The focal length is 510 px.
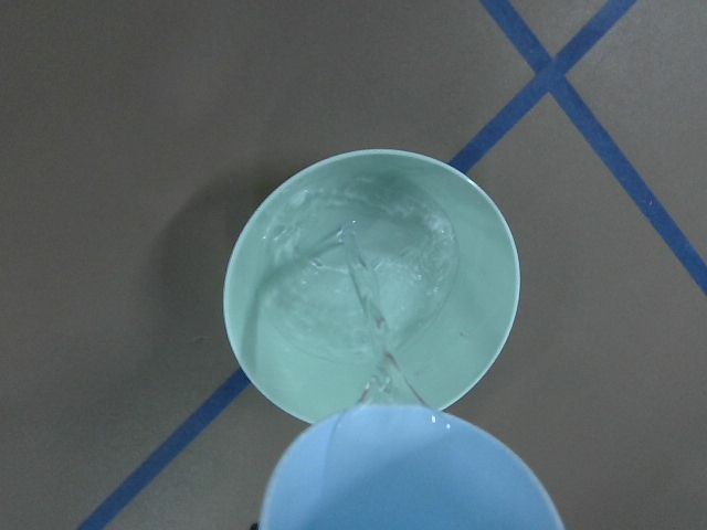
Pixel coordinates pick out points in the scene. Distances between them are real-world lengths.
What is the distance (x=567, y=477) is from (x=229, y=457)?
19.6cm

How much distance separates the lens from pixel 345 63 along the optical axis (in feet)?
0.726

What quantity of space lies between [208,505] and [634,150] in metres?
0.284

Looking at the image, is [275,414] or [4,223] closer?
[4,223]

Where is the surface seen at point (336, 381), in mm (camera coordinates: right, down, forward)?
(-8, 56, 242)

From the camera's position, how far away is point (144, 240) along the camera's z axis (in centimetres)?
22.8

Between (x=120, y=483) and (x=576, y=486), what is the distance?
25.6cm

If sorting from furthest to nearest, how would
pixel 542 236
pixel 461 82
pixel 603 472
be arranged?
pixel 603 472 → pixel 542 236 → pixel 461 82

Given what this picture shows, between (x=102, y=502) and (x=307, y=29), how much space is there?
0.250m

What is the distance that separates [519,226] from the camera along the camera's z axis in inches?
10.01

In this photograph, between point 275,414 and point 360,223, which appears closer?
point 360,223

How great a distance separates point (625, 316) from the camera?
0.912 ft

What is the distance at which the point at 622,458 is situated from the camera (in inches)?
11.97

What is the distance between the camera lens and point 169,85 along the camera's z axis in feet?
0.699

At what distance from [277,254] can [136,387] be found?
0.313 feet

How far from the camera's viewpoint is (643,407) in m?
0.296

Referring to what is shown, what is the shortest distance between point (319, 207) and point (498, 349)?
0.101m

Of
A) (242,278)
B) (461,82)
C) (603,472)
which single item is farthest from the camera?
(603,472)

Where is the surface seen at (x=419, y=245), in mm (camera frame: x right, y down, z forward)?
(31, -8, 244)

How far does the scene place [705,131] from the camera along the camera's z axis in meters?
0.255

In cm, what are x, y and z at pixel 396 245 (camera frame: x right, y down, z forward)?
(2.0, -0.8, 24.3)

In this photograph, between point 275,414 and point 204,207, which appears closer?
point 204,207

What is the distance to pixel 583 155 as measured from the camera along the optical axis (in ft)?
0.818
